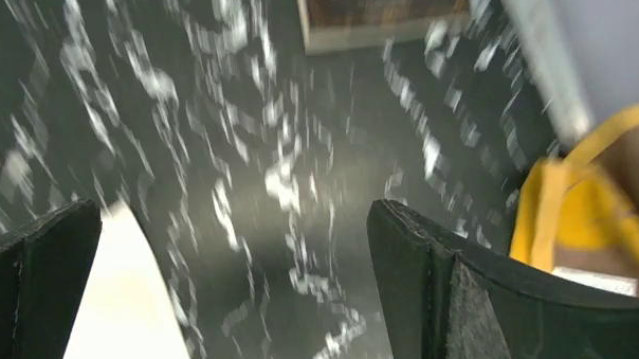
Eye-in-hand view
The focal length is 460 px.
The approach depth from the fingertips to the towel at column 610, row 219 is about 3.5 inches.
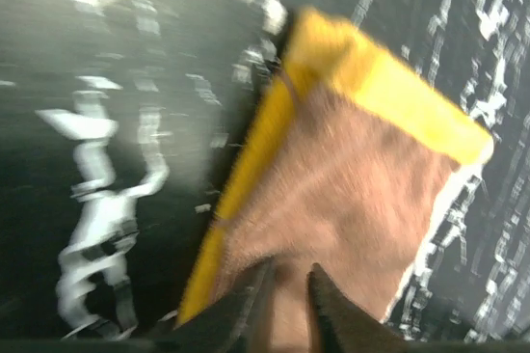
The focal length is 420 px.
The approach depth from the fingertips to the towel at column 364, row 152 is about 1.4 inches.
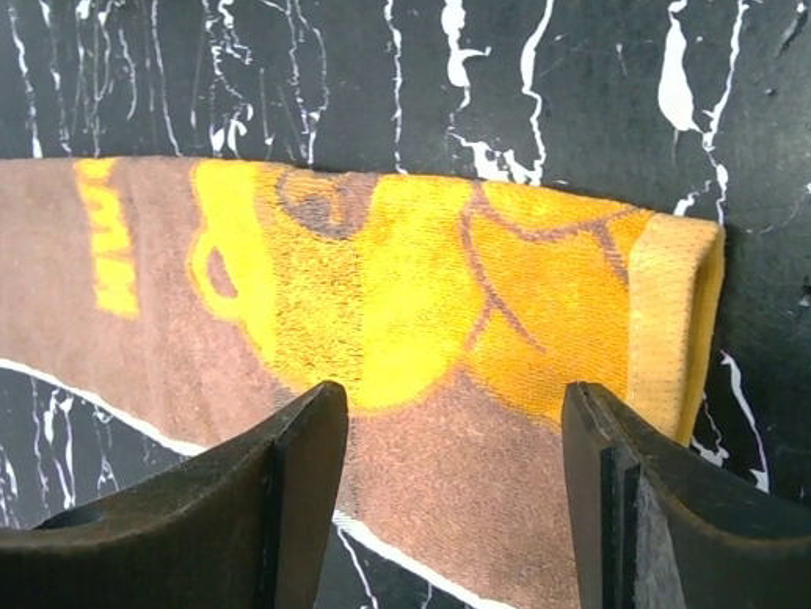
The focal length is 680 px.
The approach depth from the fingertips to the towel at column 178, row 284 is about 4.7 inches.
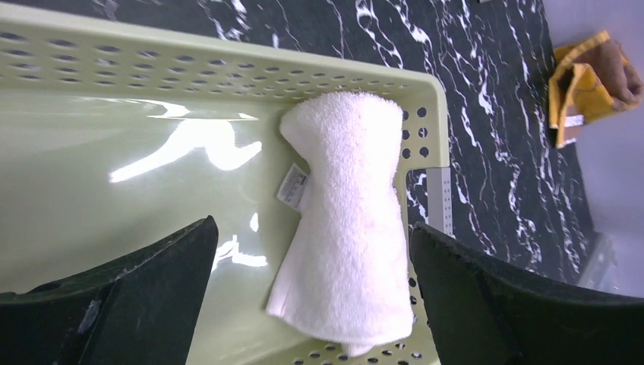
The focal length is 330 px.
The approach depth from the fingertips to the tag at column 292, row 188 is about 3.3 inches.
